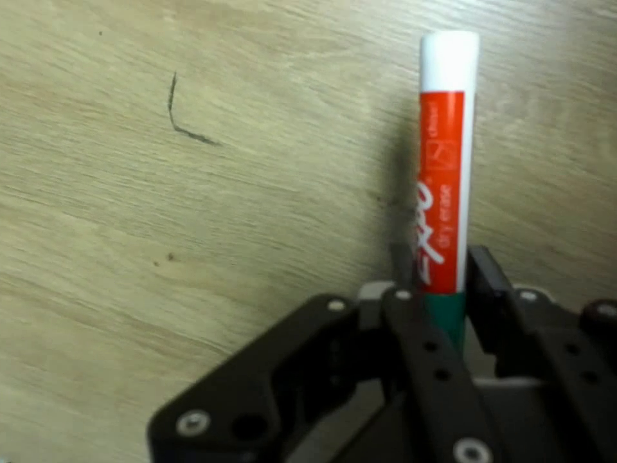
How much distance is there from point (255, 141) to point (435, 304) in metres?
0.132

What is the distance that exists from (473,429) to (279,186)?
187 millimetres

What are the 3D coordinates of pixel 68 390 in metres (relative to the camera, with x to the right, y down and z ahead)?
(-0.154, 0.102, 0.318)

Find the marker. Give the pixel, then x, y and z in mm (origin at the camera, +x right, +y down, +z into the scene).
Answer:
[442, 187], at (41, -14, 142)

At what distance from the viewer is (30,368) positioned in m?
0.318

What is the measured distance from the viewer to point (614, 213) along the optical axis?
214 millimetres

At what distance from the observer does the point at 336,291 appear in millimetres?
258

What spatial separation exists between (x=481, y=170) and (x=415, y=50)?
0.210 feet

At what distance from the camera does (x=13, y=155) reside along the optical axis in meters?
0.271

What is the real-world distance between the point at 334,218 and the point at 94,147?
5.23 inches

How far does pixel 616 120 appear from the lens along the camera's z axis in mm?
202

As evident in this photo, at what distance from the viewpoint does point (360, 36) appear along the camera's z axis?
215 millimetres

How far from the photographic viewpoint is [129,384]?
30.7 cm

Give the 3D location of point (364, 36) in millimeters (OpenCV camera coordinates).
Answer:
(26, -89, 215)

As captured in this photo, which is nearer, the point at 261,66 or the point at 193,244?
the point at 261,66

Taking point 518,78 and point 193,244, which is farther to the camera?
point 193,244

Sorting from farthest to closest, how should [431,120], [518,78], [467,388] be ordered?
[518,78] → [431,120] → [467,388]

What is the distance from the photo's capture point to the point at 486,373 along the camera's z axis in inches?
9.76
